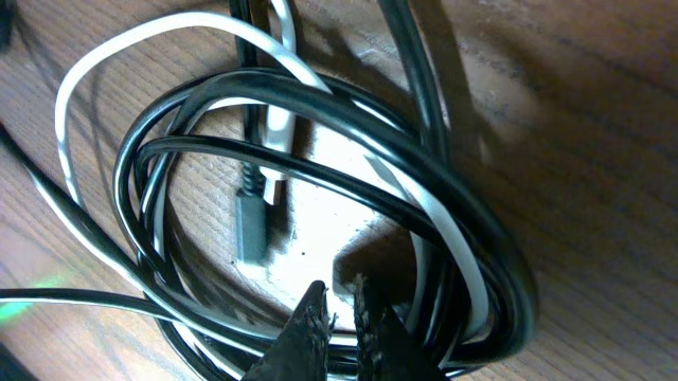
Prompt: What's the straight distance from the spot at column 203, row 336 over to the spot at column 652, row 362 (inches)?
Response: 5.2

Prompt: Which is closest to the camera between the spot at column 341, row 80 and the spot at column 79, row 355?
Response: spot at column 341, row 80

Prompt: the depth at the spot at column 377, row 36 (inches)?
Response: 2.7

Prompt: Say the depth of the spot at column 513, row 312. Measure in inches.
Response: 2.8

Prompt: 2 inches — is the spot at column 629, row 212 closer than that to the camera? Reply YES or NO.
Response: NO

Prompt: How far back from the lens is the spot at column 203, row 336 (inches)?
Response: 5.1

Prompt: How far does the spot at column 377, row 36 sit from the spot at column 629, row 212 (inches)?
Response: 2.3

